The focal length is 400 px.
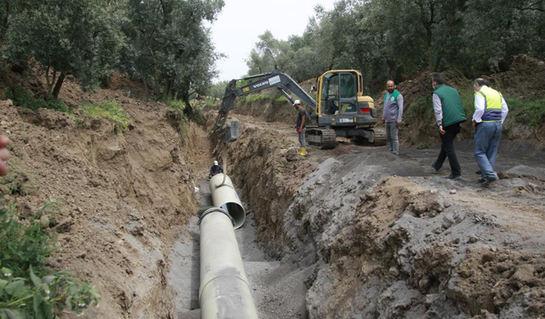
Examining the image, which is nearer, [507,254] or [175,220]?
[507,254]

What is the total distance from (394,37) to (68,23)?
44.4ft

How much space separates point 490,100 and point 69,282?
730cm

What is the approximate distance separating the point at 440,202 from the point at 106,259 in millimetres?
5050

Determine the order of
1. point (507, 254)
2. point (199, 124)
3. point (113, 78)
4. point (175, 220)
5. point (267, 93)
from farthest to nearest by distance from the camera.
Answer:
point (267, 93)
point (199, 124)
point (113, 78)
point (175, 220)
point (507, 254)

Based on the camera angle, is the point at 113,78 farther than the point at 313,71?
No

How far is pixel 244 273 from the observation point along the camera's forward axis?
8984 mm

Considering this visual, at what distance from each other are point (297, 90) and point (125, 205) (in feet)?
29.2

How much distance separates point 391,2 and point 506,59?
5185 mm

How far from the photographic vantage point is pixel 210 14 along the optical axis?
20.5 m

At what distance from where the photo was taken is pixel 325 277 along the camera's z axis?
7488 mm

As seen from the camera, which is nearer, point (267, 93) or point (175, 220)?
point (175, 220)

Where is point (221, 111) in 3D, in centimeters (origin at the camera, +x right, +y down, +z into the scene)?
(-194, -183, 1514)

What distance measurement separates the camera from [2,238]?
4.04m

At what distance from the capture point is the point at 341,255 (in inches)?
288

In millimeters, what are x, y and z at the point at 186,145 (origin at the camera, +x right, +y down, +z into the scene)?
(-4467, -748, 20438)

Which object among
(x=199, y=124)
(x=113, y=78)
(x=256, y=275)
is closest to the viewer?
(x=256, y=275)

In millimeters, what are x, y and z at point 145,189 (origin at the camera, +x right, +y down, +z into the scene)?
(-3619, 847, 11242)

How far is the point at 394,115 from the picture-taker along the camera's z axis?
10.2 metres

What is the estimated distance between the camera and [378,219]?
22.3 feet

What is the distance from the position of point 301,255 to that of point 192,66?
13611mm

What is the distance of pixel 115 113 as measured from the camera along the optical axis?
1197cm

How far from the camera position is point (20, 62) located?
33.5ft
